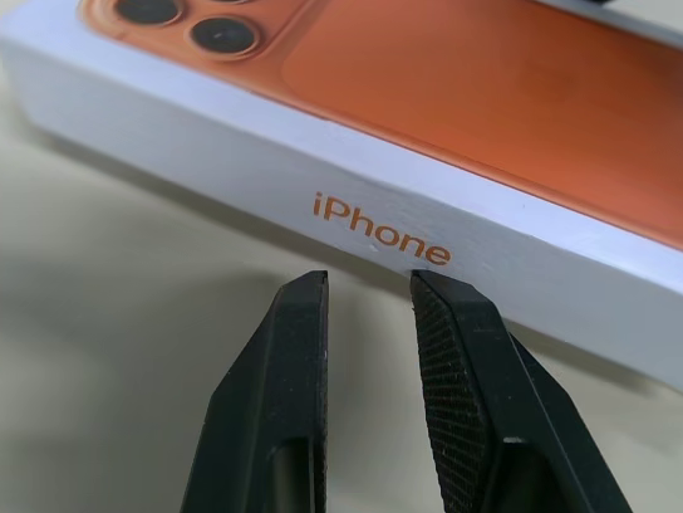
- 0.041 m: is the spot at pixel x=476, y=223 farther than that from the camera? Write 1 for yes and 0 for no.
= 1
